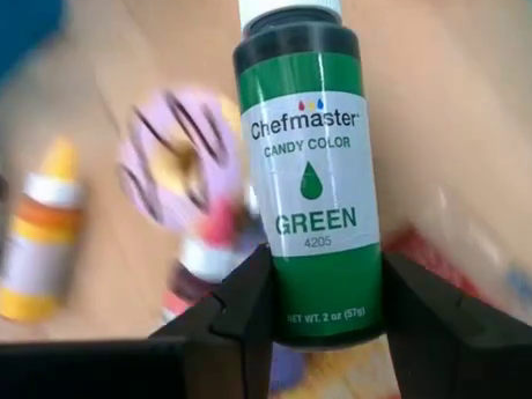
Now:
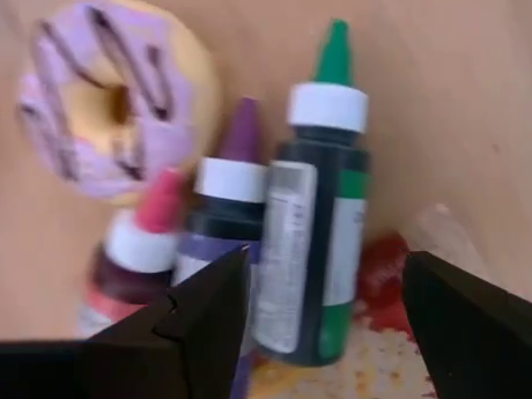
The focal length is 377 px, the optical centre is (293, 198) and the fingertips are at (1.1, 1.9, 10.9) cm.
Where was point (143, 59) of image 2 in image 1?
[203, 119]
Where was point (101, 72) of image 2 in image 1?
[175, 138]
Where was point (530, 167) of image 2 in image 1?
[510, 165]
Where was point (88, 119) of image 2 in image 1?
[167, 172]
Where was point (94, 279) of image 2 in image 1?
[172, 288]
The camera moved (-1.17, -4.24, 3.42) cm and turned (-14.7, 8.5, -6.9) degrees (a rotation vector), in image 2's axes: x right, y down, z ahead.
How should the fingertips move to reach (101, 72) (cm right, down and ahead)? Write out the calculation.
In image 1: (175, 138)
Lens distortion: small
Without the rotation = (175, 138) rotated by (14.7, -8.5, 6.9) degrees = (112, 5)
Shift in y = 5 - 72 = -67 px
Pixels from centre = 5 - 198 = -193 px
Depth = (focal length * move down - pixels from centre * move ahead) / shift = (377 * (-4.24) - (-193) * 3.42) / (-67) = (-1598.48 - (-660.06)) / (-67) = -938.42 / (-67) = 14.0 cm
Right of the camera = (x - centre x) * depth / focal length = (101 - 293) * 14.0 / 377 = -7.1 cm
Down from the camera = (y - centre y) * depth / focal length = (72 - 198) * 14.0 / 377 = -4.7 cm
Offset = (right, down, depth) - fingertips = (-7.1, -4.7, 14.0) - (1.1, 1.9, 10.9) = (-8.2, -6.6, 3.1) cm
If I closed now, would that point be between the fingertips? no
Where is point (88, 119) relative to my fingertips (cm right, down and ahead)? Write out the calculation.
In image 1: (167, 172)
Lens distortion: small
Without the rotation = (167, 172) rotated by (14.7, -8.5, 6.9) degrees = (102, 45)
Shift in y = 45 - 119 = -74 px
Pixels from centre = 45 - 198 = -153 px
Depth = (focal length * move down - pixels from centre * move ahead) / shift = (377 * (-4.24) - (-153) * 3.42) / (-74) = (-1598.48 - (-523.26)) / (-74) = -1075.22 / (-74) = 14.5 cm
Right of the camera = (x - centre x) * depth / focal length = (88 - 293) * 14.5 / 377 = -7.9 cm
Down from the camera = (y - centre y) * depth / focal length = (119 - 198) * 14.5 / 377 = -3.0 cm
Offset = (right, down, depth) - fingertips = (-7.9, -3.0, 14.5) - (1.1, 1.9, 10.9) = (-9.0, -4.9, 3.6) cm
If I closed now, would that point be between the fingertips? no
